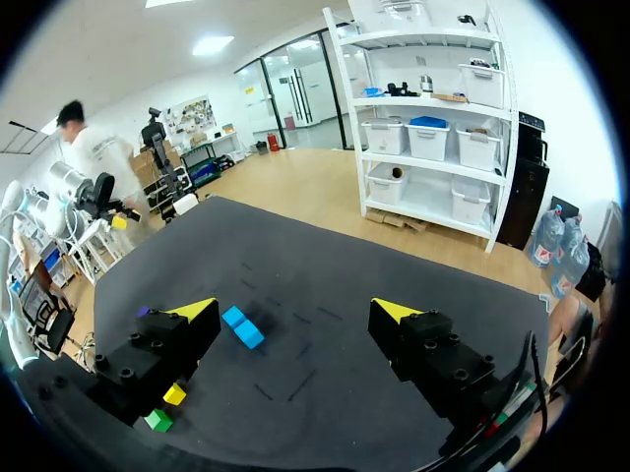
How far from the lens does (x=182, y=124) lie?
326.8 centimetres

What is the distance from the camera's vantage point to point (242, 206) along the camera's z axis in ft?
2.299

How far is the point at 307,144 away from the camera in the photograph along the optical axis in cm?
375.3

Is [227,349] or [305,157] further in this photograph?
[305,157]

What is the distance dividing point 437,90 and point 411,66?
279 mm

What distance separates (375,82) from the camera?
1359 mm

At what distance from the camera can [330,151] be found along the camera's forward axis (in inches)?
131.22

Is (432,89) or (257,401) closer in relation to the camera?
(257,401)

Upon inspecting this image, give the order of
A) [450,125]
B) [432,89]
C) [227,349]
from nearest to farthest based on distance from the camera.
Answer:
1. [227,349]
2. [432,89]
3. [450,125]

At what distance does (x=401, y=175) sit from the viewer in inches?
50.87

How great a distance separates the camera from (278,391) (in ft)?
0.712

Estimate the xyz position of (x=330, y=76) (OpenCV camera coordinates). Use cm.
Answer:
(44.1, -238.9, 257.7)

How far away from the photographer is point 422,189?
4.892 feet

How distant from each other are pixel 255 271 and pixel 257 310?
100 millimetres

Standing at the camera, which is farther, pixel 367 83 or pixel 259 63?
pixel 259 63

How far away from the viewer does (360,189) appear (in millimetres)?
1594

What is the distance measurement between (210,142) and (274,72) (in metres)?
1.869

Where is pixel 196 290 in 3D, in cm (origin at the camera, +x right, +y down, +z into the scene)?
(-23.9, 13.9, 41.5)

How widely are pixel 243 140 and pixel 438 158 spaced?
4167mm

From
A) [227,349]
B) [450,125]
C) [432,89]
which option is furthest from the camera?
[450,125]

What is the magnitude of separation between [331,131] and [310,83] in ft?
3.134

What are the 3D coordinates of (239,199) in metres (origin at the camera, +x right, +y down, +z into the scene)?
(-0.797, -0.389, 2.575)

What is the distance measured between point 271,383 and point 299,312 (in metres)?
0.129
